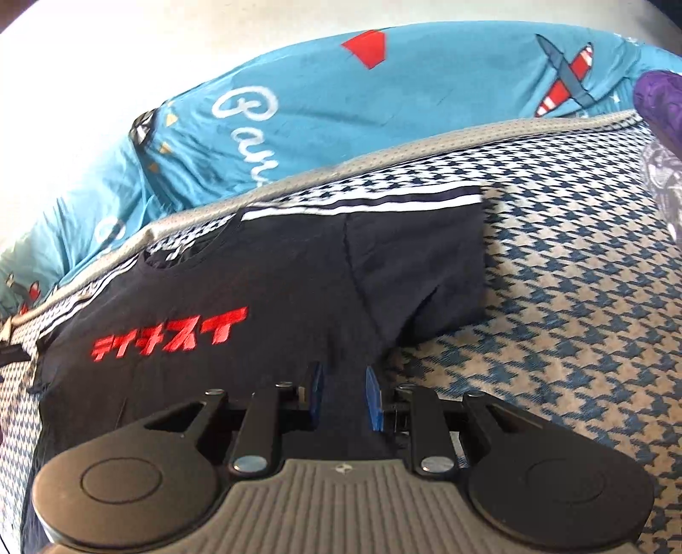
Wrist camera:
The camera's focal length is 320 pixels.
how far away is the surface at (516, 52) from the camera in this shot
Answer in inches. 11.7 in
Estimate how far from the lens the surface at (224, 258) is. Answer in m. 0.306 m
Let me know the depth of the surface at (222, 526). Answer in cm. 3.8 cm
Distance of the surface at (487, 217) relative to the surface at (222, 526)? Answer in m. 0.281 m
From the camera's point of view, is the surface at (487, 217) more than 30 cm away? No
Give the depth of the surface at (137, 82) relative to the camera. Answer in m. 0.340 m
